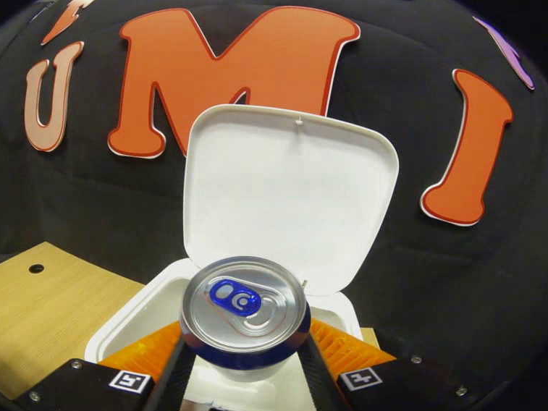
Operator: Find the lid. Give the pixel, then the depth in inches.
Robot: (287, 192), 7.8 inches
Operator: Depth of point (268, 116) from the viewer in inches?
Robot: About 6.8 inches.
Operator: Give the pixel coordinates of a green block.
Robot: I can't see the green block here.
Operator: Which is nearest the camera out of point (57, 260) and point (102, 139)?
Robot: Point (102, 139).
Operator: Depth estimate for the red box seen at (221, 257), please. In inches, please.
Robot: This image doesn't seem to have a red box in it.
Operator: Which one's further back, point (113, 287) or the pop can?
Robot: Point (113, 287).
